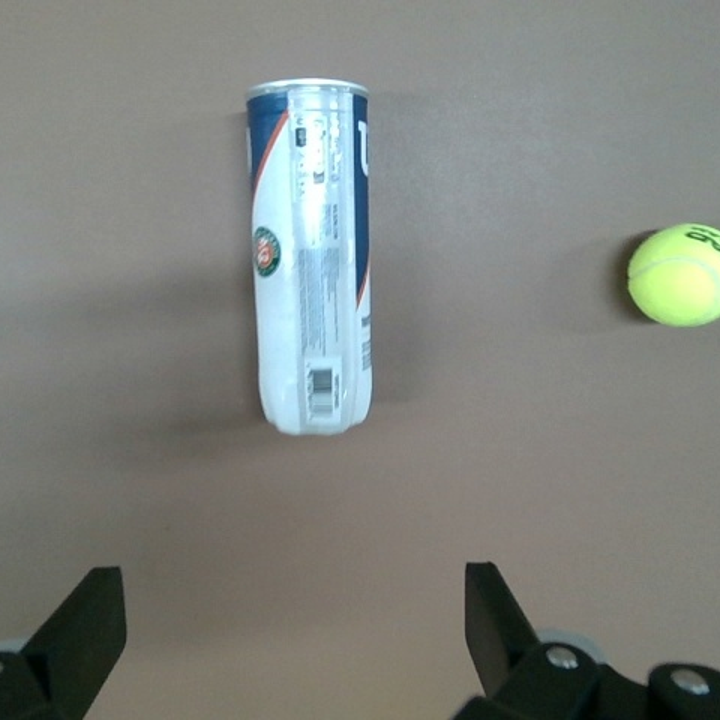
A vertical line starts at the photo's centre and slides sideways. To reach a side edge without ever crossing the tennis ball, which way should it slide, right or left?
left
If something struck the tennis ball on its right as seen in the photo, would the tennis ball move toward the edge or the middle of the frame?
the middle
